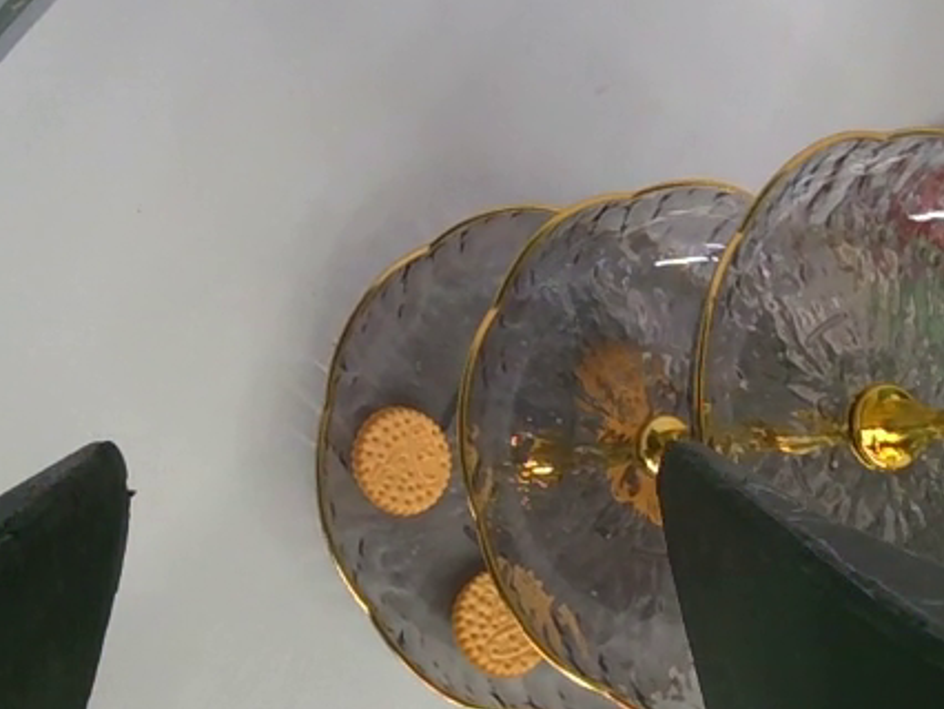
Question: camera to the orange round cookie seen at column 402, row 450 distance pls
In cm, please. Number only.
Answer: 43.8

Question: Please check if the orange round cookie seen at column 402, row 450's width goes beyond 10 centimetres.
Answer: No

